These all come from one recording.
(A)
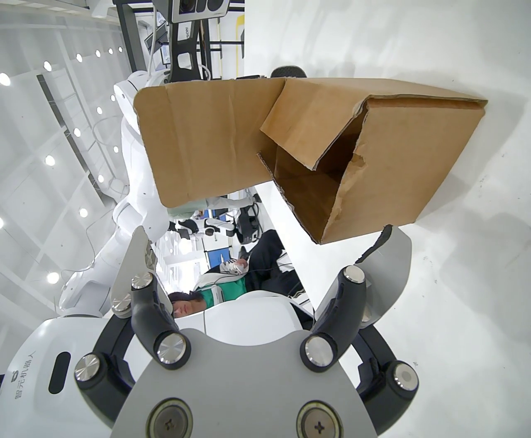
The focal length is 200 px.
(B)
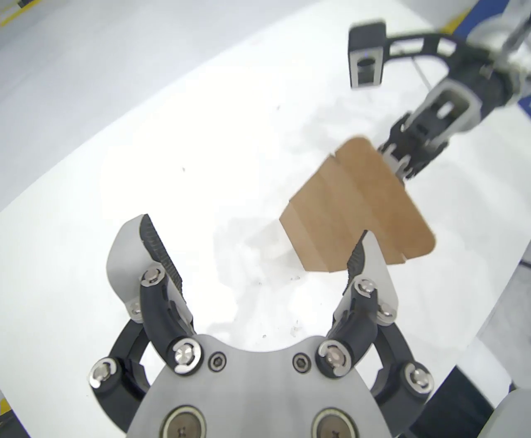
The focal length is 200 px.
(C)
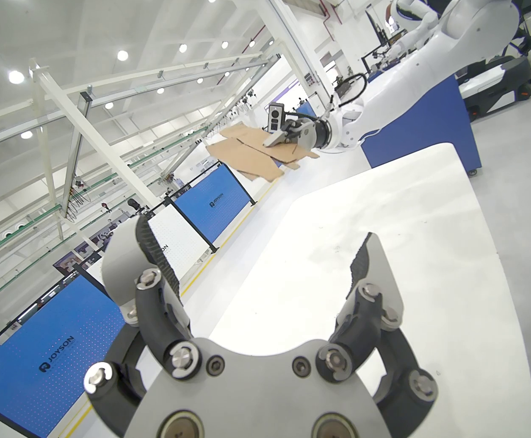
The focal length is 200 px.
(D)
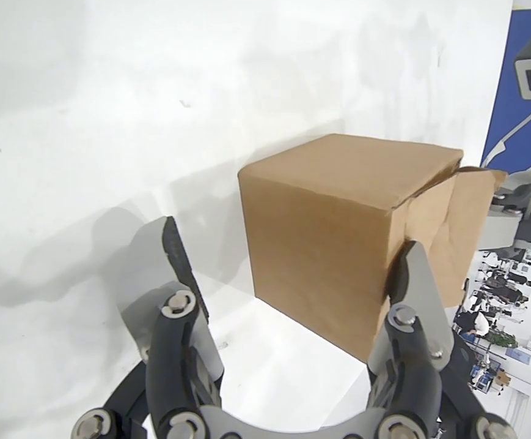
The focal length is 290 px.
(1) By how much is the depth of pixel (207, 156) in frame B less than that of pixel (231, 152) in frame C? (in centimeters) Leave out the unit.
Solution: 8.7
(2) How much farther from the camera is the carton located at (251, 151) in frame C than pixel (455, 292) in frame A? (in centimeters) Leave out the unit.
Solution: 26.7
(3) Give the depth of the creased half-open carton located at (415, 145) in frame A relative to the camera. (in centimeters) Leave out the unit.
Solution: 8.9
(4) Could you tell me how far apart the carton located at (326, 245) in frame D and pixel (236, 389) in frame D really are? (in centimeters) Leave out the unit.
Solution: 13.4
